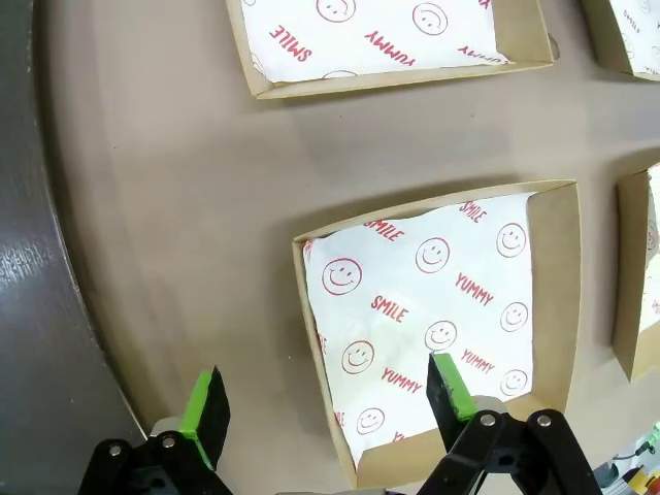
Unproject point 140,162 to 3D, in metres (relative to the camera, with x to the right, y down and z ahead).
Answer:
(-0.085, -0.040, 0.150)

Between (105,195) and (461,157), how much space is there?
0.169 metres

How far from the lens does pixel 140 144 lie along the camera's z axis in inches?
5.83

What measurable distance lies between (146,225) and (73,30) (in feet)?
0.362

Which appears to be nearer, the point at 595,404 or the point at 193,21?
the point at 193,21

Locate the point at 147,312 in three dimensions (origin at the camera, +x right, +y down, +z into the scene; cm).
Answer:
(-8.8, 3.0, 16.6)

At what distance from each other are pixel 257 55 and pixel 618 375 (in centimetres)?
32.6

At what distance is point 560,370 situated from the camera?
18.0 centimetres

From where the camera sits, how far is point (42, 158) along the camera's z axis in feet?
0.451

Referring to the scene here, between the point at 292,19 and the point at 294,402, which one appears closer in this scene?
the point at 292,19

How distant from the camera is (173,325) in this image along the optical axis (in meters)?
0.169

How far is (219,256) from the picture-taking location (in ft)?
0.537

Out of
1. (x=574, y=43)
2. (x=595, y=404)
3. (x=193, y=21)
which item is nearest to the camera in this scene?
(x=193, y=21)

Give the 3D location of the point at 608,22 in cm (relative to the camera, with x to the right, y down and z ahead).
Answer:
(15.4, -12.6, 13.3)

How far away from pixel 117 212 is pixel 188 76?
70 millimetres

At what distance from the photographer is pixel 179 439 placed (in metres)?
0.089

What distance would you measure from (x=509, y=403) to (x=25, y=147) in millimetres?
312

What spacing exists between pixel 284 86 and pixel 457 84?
0.082m

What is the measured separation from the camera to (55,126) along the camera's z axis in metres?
0.139

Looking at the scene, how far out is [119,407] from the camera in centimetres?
17.3

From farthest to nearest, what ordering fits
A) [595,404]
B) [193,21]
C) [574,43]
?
[595,404] > [574,43] > [193,21]

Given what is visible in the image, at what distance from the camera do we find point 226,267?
0.165m
